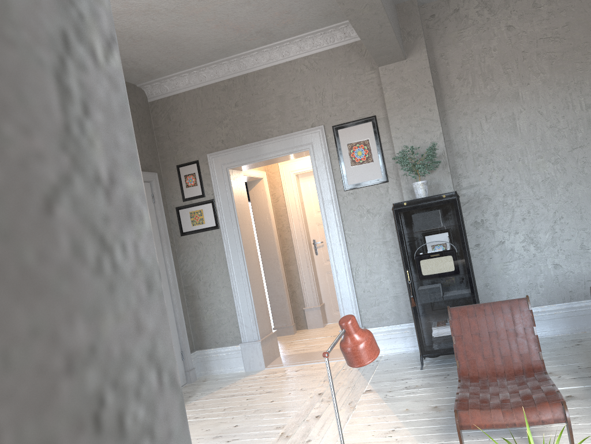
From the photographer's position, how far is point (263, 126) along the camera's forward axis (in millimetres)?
5432

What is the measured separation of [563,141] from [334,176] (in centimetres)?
215

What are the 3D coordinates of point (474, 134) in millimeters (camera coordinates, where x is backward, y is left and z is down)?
(-4844, -1484, -823)

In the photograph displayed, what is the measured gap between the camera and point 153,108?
19.0 feet

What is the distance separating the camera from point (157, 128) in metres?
5.79

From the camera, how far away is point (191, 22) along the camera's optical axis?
4362 mm

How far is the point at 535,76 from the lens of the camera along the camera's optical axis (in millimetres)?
4677

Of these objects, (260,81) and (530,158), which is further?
(260,81)

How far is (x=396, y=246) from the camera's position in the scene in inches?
200

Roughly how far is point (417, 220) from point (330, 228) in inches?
44.0

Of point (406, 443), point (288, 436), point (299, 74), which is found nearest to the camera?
point (406, 443)

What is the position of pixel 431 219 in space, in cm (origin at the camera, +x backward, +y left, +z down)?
(-438, -98, -2)

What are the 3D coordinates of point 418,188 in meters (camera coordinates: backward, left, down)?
(-4.48, -0.88, -0.30)

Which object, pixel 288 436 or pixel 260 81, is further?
pixel 260 81

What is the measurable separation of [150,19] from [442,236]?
9.87 feet

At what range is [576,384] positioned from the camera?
11.4 ft

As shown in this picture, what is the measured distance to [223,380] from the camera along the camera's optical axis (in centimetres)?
535

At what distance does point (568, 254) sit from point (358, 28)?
2769mm

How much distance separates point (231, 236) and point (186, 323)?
1.12 metres

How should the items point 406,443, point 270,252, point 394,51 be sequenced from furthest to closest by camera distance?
point 270,252 > point 394,51 > point 406,443

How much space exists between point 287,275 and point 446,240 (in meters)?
3.41

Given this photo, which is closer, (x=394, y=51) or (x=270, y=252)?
(x=394, y=51)

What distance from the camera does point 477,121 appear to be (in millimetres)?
4832
